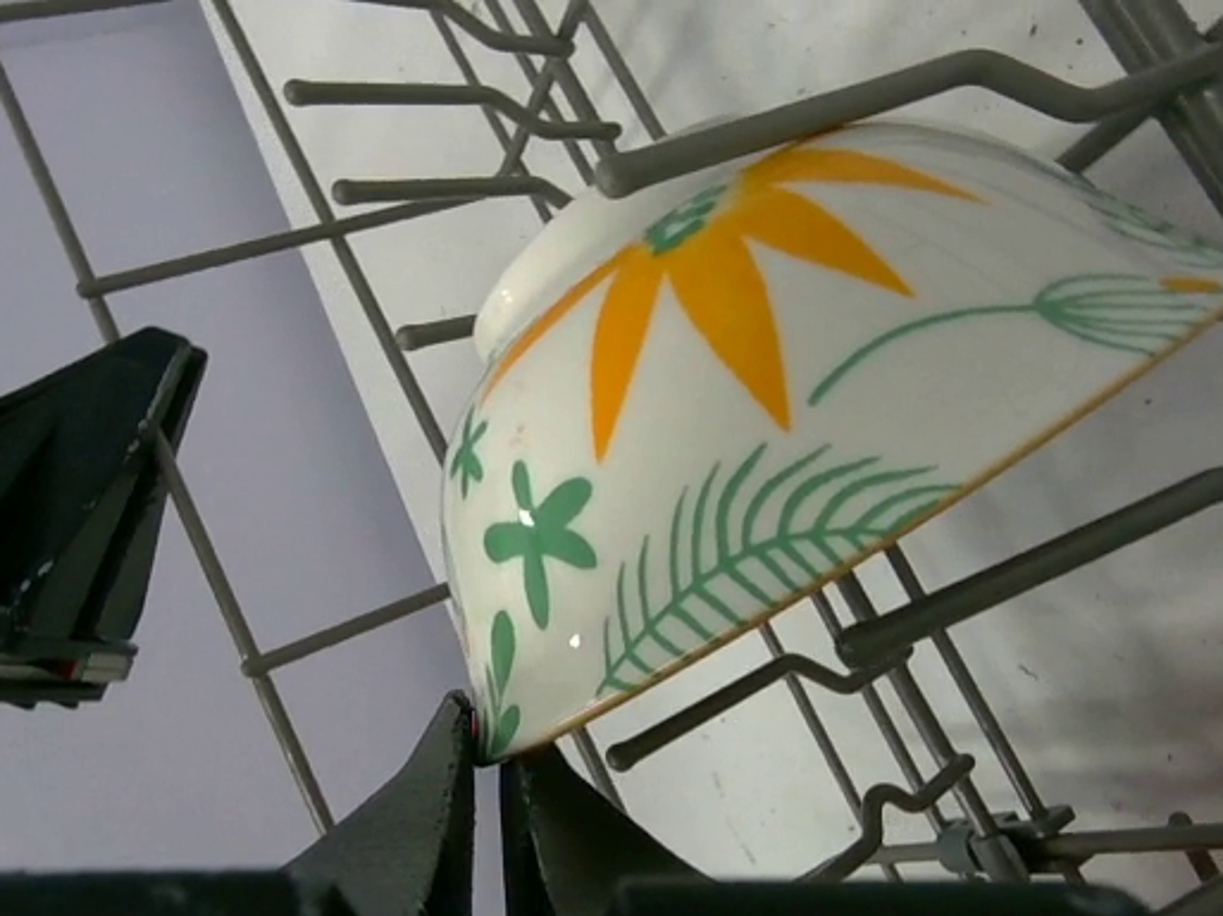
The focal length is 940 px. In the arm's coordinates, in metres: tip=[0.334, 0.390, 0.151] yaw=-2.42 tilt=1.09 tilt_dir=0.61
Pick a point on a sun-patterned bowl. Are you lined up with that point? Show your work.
Sun-patterned bowl: pixel (754, 375)
Going straight down, the gripper lands at: (1084, 457)
Offset right in the picture: about 0.021 m, after correcting for the viewing angle (in raw pixels, the point is left of the landing spot)
Offset up in the picture: about 0.064 m
Picture right, in the arm's axes = (cos(yaw), sin(yaw)) = (cos(-2.42), sin(-2.42)) = (-0.751, -0.661)
Picture up, in the arm's axes = (-sin(yaw), cos(yaw)) = (0.661, -0.751)
Move = offset right * picture right + offset up * picture up = 0.021 * (-0.751, -0.661) + 0.064 * (0.661, -0.751) = (0.027, -0.062) m
New position = tip + move = (0.334, 0.390) + (0.027, -0.062) = (0.361, 0.328) m
Distance to move = sqrt(0.027^2 + (-0.062)^2) = 0.068 m
Lined up (within 0.02 m)? 0.068 >= 0.02, so no
